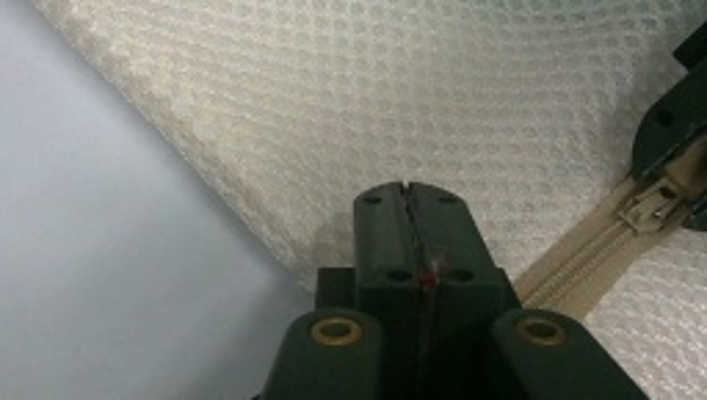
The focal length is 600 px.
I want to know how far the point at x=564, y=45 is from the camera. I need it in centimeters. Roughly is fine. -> The depth is 13 cm.
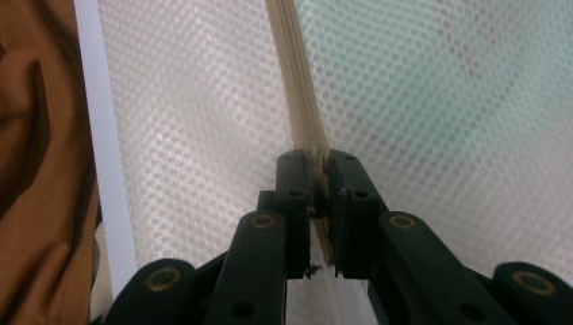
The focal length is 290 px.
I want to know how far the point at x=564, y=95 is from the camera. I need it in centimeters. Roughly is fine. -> The depth is 13 cm.
